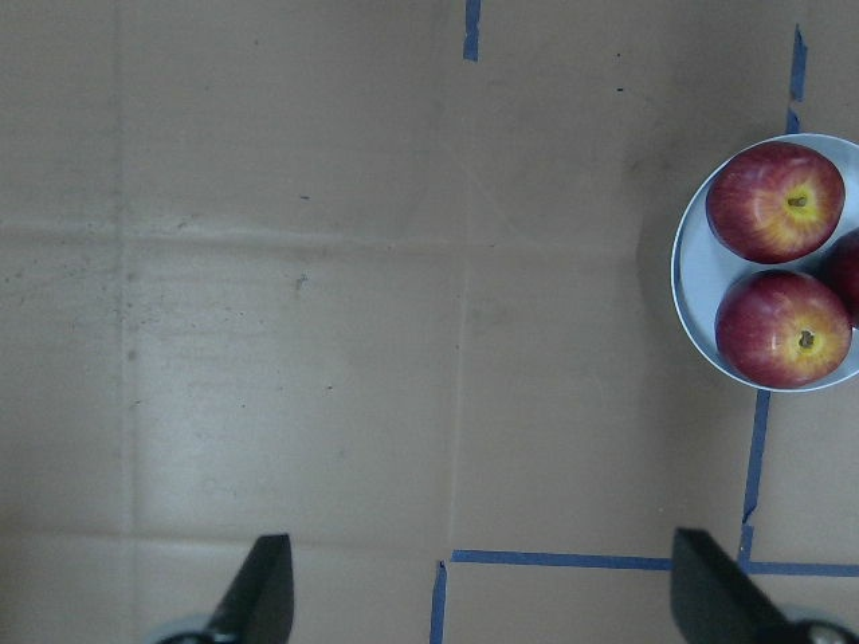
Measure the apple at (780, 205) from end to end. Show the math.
Actual span ≈ 7.8 cm
Edges: (718, 174), (832, 231)
Apparent span = √((832 − 718)² + (231 − 174)²) = 127 px
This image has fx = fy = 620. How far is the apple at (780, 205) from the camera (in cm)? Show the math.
Depth = focal length × actual span ÷ apparent span = 620 × 7.8 ÷ 127 = 38.1 cm
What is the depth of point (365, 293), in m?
0.46
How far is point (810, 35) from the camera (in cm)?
44.2
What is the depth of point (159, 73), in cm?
44.1
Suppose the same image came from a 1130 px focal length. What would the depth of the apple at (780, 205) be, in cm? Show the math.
Depth = focal length × actual span ÷ apparent span = 1130 × 7.8 ÷ 127 = 69.4 cm
